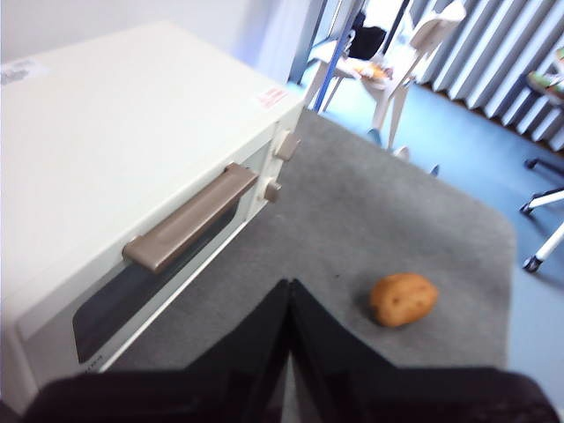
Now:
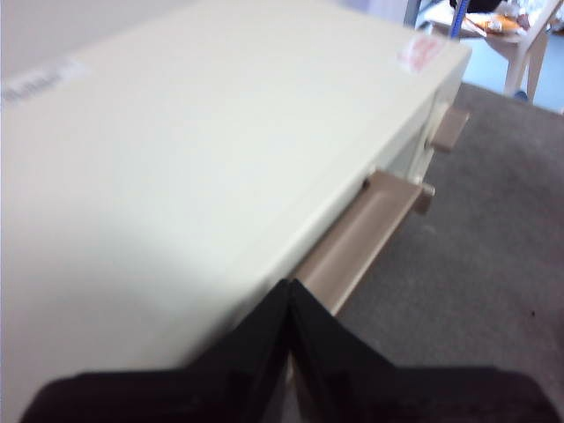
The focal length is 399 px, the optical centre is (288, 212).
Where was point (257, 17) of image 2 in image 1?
[169, 52]
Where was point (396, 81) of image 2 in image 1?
[252, 113]
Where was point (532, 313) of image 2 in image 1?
[337, 275]
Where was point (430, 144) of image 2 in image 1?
[276, 155]
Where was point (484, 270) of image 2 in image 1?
[312, 247]
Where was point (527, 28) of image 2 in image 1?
[391, 79]
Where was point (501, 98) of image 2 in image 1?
[347, 132]
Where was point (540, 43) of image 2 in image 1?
[400, 93]
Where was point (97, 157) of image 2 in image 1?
[59, 131]
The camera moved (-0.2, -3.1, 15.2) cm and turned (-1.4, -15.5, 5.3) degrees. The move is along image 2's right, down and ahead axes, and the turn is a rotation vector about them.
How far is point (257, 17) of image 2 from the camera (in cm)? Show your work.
Same point in image 1: (169, 52)
Lens distortion: small
Corrected for the turn = (169, 52) rotated by (1.4, 15.5, -5.3) degrees = (266, 55)
Parallax in y = 55 - 17 = 38 px
Pixels from centre = 55 - 212 = -157 px
Depth = (focal length × move down - pixels from centre × move ahead) / parallax = (399 × (-3.1) - (-157) × 15.2) / 38 = (-1236.9 - (-2386.4)) / 38 = 1149.5 / 38 = 30.2 cm
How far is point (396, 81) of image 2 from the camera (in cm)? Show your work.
Same point in image 1: (252, 113)
Lens distortion: small
Corrected for the turn = (252, 113) rotated by (1.4, 15.5, -5.3) degrees = (351, 100)
Parallax in x = 351 - 396 = -45 px
Pixels from centre = 351 - 288 = 63 px
Depth = (focal length × move right - pixels from centre × move ahead) / parallax = (399 × (-0.2) - 63 × 15.2) / (-45) = (-79.8 - 957.6) / (-45) = -1037.4 / (-45) = 23.1 cm
